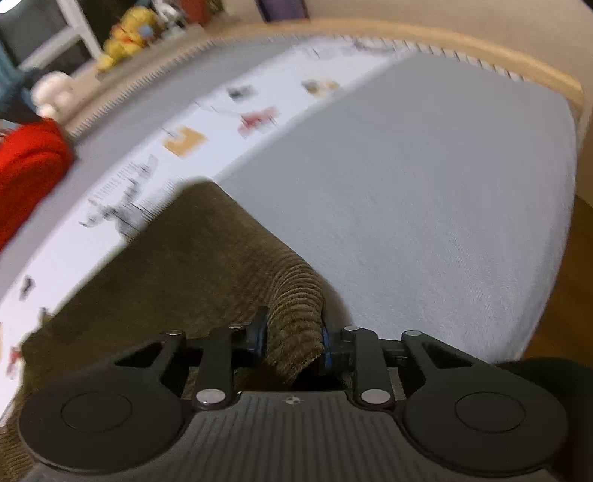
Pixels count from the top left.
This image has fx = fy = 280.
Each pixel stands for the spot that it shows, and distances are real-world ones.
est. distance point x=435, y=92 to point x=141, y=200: 46 cm
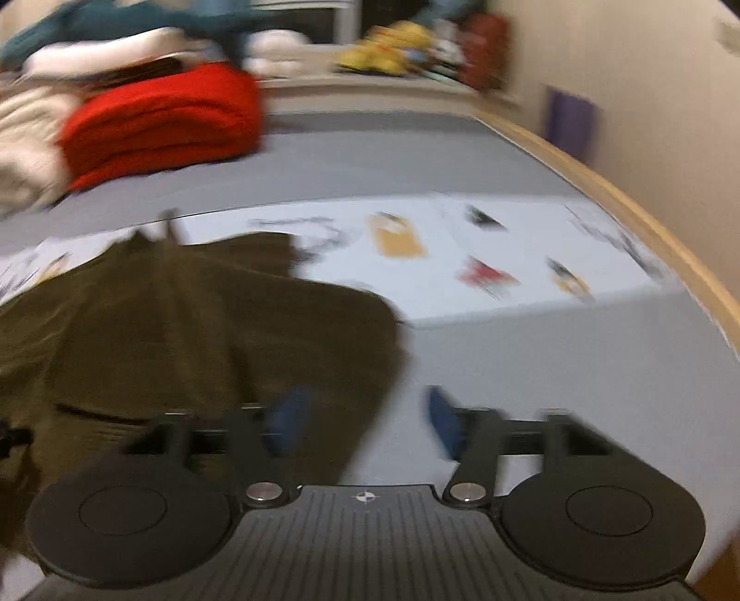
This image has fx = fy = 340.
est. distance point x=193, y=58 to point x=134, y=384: 86 cm
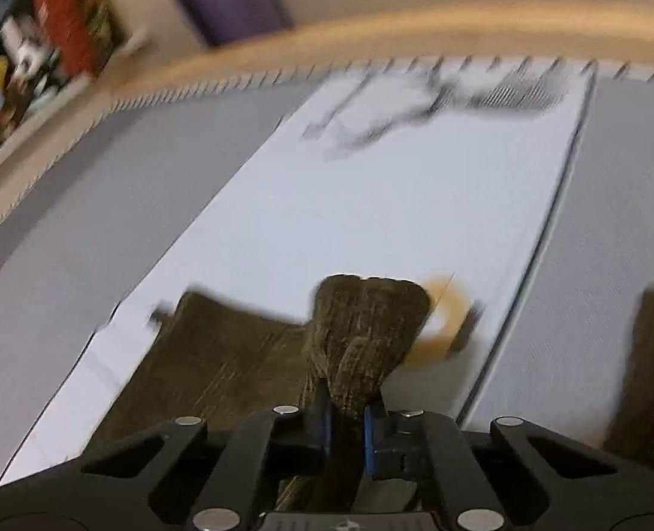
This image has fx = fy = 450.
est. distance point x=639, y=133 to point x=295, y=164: 30 cm
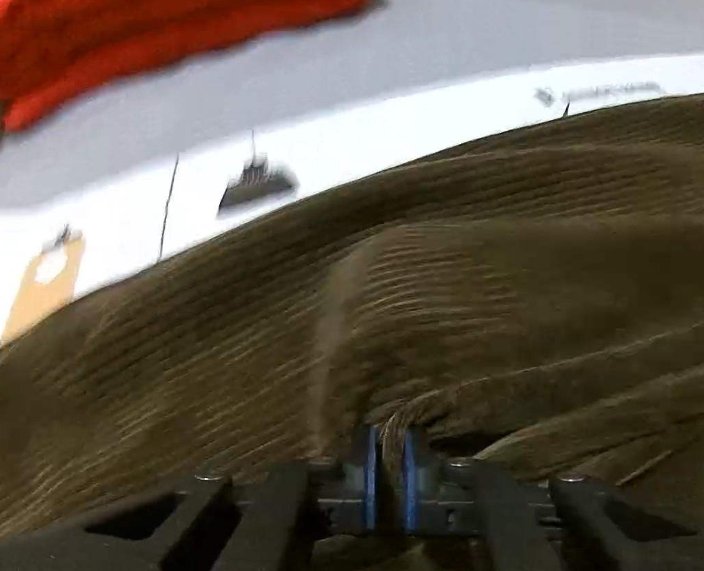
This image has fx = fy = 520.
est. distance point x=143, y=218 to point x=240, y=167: 8 cm
